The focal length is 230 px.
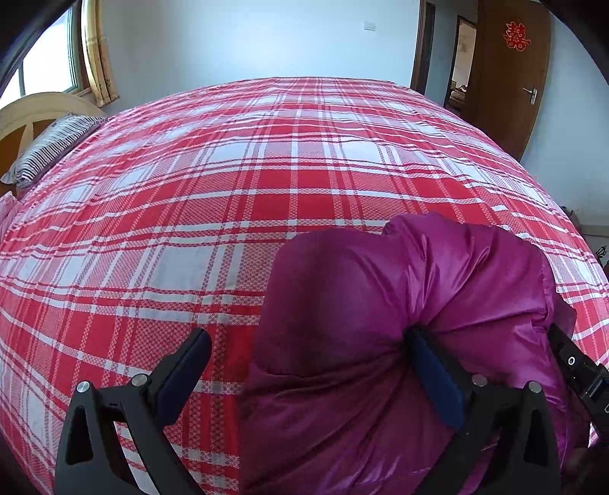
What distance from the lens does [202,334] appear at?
96mm

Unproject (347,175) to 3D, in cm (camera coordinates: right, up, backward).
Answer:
(4.0, 8.1, -22.2)

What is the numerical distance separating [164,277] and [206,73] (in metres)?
1.77

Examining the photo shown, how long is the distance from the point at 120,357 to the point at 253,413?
0.302ft

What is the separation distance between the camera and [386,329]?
0.326 feet

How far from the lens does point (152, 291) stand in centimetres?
12.9

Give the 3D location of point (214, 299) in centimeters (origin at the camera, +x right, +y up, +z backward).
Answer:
(-5.5, -2.6, -12.8)

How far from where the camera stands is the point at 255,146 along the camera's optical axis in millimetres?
271

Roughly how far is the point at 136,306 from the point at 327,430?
0.13 meters

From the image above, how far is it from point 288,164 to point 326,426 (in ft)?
0.76

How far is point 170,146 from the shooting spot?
0.980 ft

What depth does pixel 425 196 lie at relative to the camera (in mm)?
204

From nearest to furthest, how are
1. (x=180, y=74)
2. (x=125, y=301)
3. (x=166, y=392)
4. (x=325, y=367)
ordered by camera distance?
(x=166, y=392) < (x=325, y=367) < (x=125, y=301) < (x=180, y=74)

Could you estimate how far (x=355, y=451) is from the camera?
68 mm

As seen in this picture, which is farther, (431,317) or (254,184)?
(254,184)

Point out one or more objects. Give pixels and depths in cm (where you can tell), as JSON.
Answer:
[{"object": "magenta puffy jacket", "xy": [380, 342], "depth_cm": 9.8}, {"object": "striped pillow", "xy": [50, 149]}, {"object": "curved headboard", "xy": [34, 114]}, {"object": "brown door", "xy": [506, 76]}]

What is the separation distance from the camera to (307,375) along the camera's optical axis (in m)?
0.09
